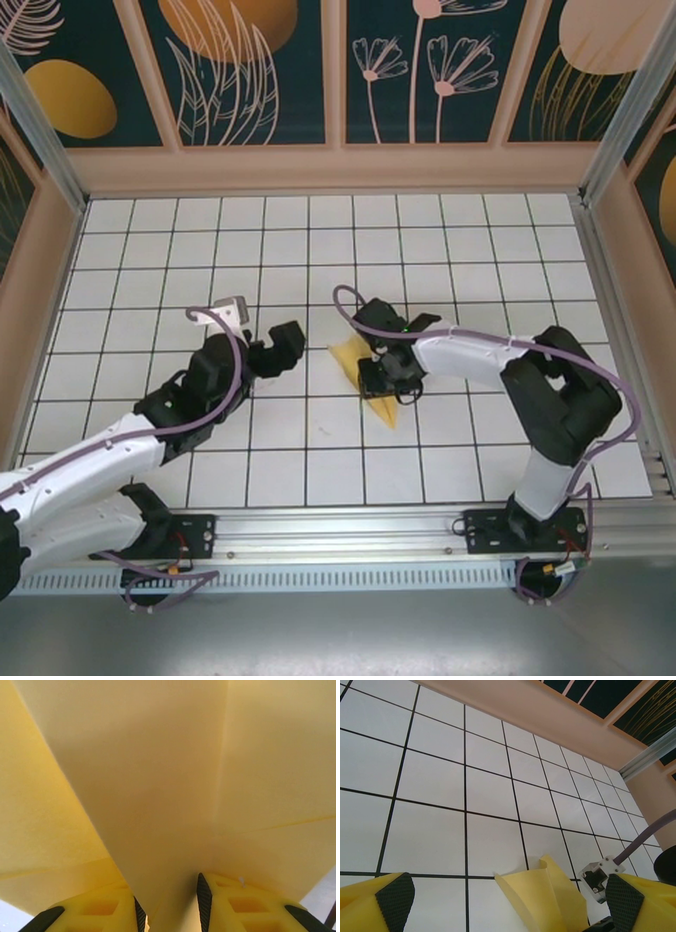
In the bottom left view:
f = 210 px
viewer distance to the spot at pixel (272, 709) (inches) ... 3
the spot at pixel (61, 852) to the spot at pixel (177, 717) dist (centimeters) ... 6
